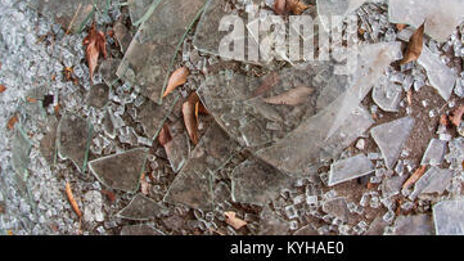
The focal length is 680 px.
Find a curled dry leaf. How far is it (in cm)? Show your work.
Location: (94, 48)
Endpoints: (91, 79), (94, 23)
Size in the image = √((94 - 91)² + (79 - 23)²) = 56 px
Actual size ≈ 7.2 cm
Distance = focal length · actual size / size in the image = 680 · 7.2 / 56 = 87.4 cm
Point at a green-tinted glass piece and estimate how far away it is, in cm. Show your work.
Location: (121, 169)
Endpoints: (93, 174), (144, 163)
Size in the image = √((144 - 93)² + (174 - 163)²) = 52 px
Actual size ≈ 6.6 cm
Distance = focal length · actual size / size in the image = 680 · 6.6 / 52 = 86.3 cm
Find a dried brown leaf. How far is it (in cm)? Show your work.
Location: (291, 97)
Endpoints: (265, 102), (312, 91)
Size in the image = √((312 - 265)² + (102 - 91)²) = 48 px
Actual size ≈ 6.0 cm
Distance = focal length · actual size / size in the image = 680 · 6.0 / 48 = 85.0 cm
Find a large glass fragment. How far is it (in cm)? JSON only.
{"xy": [161, 37], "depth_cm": 85.9}
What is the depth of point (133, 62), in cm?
86.0
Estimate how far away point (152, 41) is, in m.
0.86
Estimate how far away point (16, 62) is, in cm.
93.7
